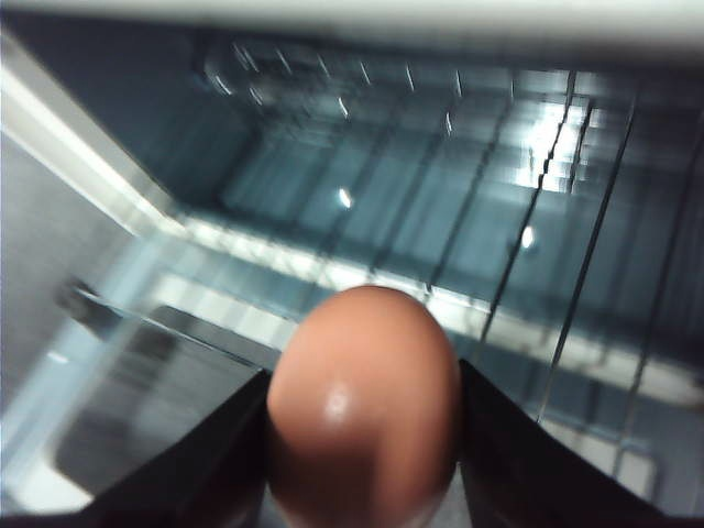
the depth at the spot at pixel column 150, row 453?
It's about 10 inches away.

How far off is the spot at pixel column 391, row 206 from whoever took this picture?
10 inches or so.

Tell me how far into the scene the spot at pixel column 45, row 136 sits, measured from the camera.
It's 9 inches away.

Range to the spot at pixel column 660, row 458?
Looks like 8 inches.

How long would a straight line from the spot at pixel column 45, row 136 to the spot at pixel column 660, row 458 be?
roughly 11 inches

Depth to the spot at pixel column 66, row 178, please.
The depth is 10 inches.

Of the spot at pixel column 366, row 223 and the spot at pixel column 68, row 55, is the latter farther from the camera? Yes or no?
no

